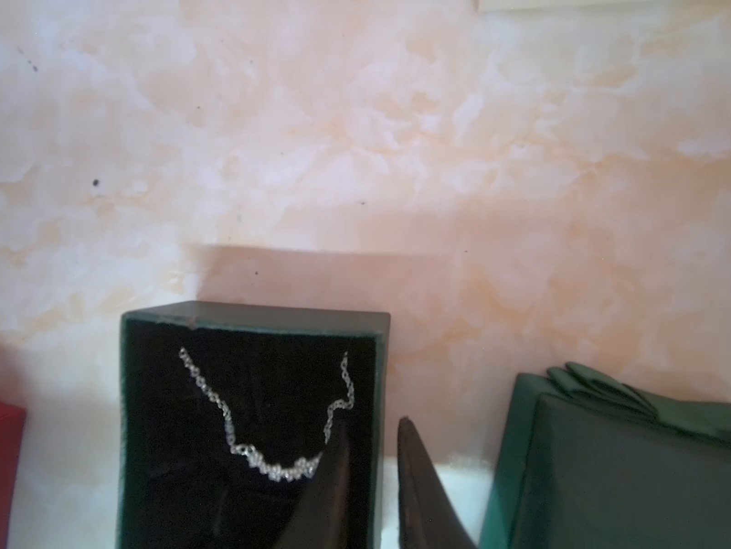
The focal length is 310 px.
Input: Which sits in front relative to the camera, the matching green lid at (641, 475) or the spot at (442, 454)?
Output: matching green lid at (641, 475)
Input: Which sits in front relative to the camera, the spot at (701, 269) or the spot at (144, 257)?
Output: spot at (701, 269)
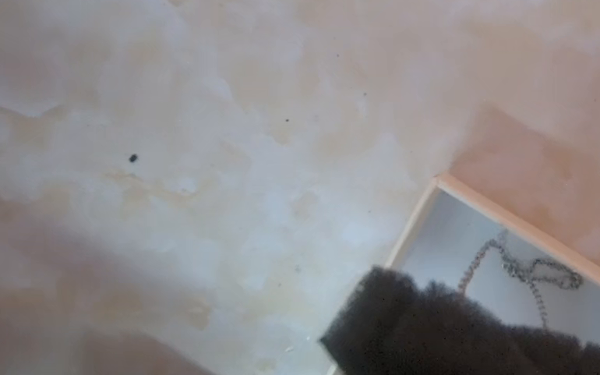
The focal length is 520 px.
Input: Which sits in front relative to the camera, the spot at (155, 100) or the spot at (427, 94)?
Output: spot at (427, 94)
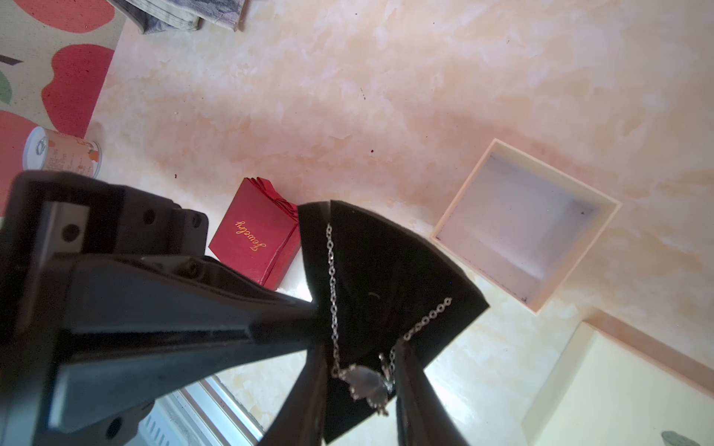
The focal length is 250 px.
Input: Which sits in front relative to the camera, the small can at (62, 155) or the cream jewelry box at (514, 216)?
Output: cream jewelry box
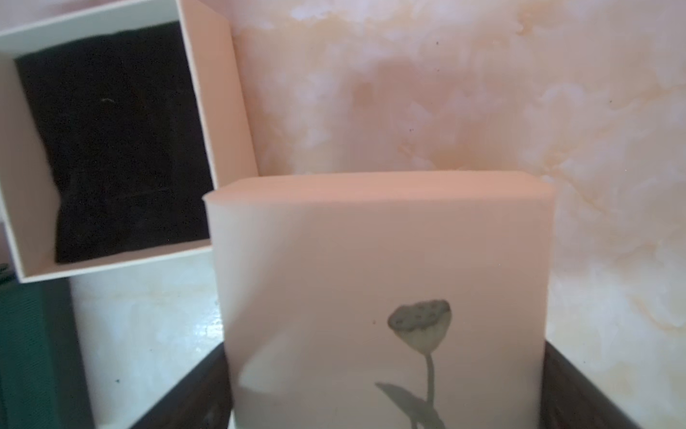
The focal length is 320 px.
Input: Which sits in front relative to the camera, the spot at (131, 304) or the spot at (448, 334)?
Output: spot at (448, 334)
